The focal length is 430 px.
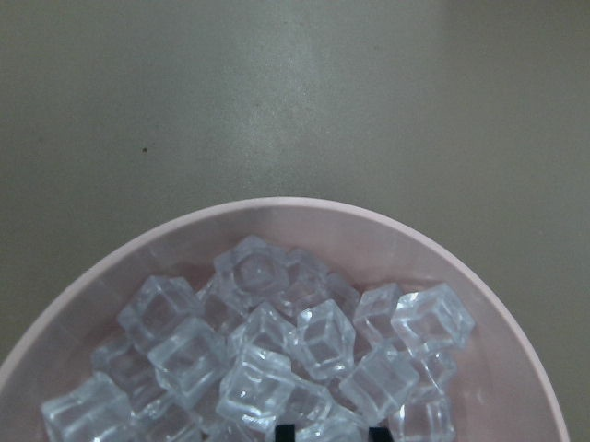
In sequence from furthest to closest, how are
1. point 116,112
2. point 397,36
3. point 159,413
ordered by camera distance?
point 397,36, point 116,112, point 159,413

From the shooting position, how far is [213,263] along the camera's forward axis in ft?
0.598

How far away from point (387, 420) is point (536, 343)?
0.458ft

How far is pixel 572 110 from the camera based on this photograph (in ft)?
1.088

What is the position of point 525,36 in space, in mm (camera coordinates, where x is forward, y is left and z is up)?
(340, -183, 147)

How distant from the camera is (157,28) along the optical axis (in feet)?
0.887

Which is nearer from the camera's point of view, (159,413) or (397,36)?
(159,413)

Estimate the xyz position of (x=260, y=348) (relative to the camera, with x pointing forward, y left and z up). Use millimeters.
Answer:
(176, 15, -53)

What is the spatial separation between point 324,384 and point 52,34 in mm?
251

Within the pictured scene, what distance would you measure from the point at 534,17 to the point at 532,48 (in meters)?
0.031

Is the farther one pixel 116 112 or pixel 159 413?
pixel 116 112

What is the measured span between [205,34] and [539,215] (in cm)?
26.0

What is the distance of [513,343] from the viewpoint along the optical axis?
16.5cm

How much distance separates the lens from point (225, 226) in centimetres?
15.8

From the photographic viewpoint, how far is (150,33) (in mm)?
269

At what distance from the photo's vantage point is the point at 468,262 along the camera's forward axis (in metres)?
0.278

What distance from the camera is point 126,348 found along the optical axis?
167mm

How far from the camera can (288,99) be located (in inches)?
10.94

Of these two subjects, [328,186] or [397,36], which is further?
[397,36]

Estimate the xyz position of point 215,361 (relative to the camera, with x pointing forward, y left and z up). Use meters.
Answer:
(0.170, 0.032, -0.057)

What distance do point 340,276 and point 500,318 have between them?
0.069m

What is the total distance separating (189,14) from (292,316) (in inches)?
8.28

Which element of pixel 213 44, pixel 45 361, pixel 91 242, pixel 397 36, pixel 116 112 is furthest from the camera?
pixel 397 36
